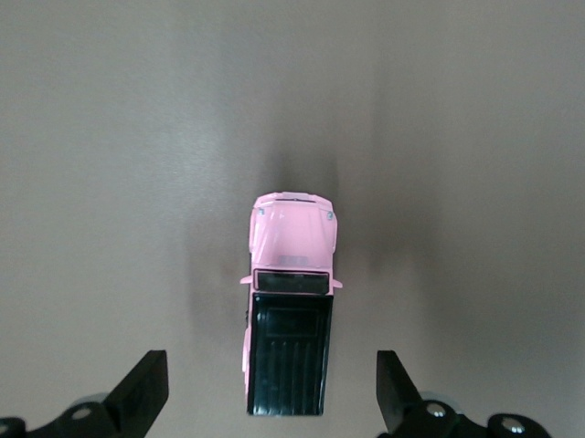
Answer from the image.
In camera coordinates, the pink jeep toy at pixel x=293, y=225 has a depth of 19 centimeters.
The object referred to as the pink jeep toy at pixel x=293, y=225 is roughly 12 centimeters long.
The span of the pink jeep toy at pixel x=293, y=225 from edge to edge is 4 centimeters.
